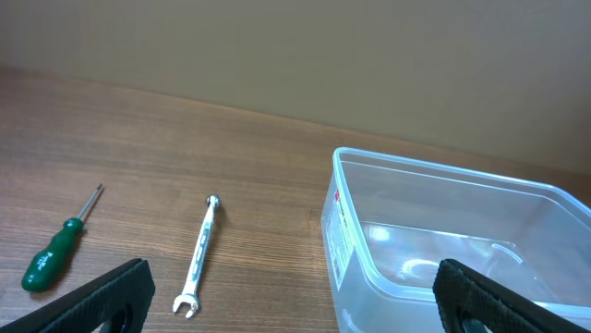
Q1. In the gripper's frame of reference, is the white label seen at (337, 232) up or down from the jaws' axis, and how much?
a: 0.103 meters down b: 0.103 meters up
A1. a: 0.103 meters down

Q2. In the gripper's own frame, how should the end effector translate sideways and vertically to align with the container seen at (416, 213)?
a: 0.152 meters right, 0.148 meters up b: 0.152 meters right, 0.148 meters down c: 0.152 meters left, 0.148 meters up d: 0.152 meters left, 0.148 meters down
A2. b: 0.152 meters right, 0.148 meters down

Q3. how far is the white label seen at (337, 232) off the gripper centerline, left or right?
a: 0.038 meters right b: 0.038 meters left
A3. a: 0.038 meters right

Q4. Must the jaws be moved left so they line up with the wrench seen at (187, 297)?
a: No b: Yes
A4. b: Yes

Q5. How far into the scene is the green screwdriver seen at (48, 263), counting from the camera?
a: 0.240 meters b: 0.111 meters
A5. a: 0.240 meters

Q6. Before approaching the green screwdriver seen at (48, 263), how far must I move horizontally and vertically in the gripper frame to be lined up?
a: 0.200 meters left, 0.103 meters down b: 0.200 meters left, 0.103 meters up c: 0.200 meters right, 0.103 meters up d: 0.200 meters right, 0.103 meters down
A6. a: 0.200 meters left, 0.103 meters down

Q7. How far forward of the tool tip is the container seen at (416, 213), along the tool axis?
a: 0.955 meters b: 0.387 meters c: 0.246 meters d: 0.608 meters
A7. c: 0.246 meters

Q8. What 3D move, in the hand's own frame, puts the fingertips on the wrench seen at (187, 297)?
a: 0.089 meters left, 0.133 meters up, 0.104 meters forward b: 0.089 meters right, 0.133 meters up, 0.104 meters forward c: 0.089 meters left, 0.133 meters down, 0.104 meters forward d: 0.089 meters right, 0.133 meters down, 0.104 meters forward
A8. c: 0.089 meters left, 0.133 meters down, 0.104 meters forward

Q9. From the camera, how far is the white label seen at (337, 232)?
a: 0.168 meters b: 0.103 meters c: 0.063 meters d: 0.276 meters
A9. d: 0.276 meters

